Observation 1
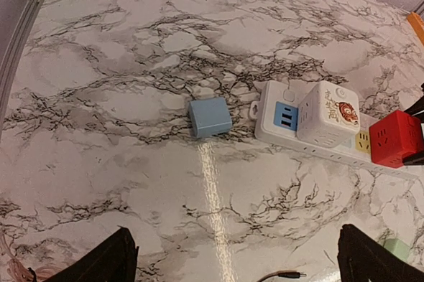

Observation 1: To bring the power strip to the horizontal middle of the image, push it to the left.
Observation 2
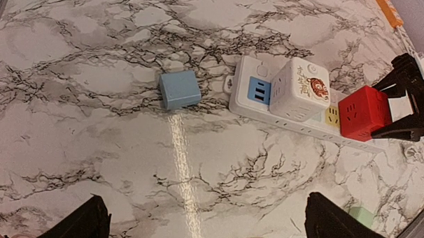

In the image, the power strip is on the right.
